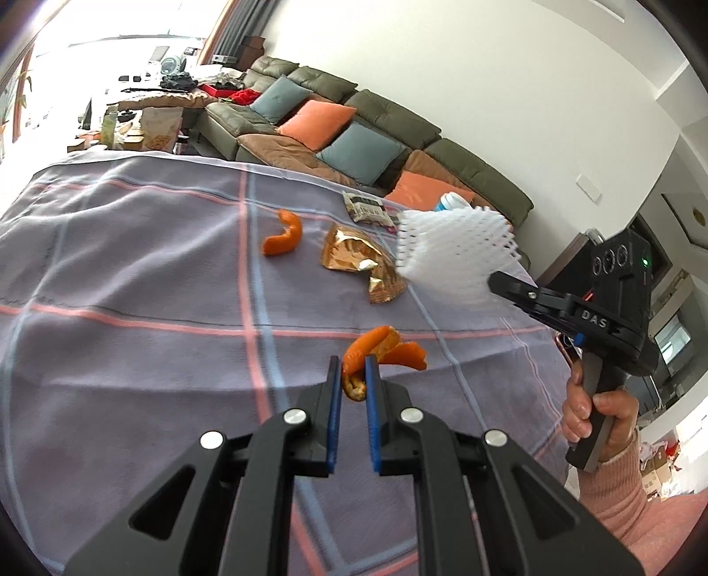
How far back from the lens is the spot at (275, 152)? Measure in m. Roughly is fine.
1.24 metres

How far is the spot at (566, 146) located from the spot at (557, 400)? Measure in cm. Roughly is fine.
160 centimetres

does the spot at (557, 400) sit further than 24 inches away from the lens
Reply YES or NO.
NO

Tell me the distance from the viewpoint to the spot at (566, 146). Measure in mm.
1058 millimetres

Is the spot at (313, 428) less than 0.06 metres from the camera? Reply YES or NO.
NO

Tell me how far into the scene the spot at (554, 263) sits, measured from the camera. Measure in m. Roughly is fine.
1.32 metres

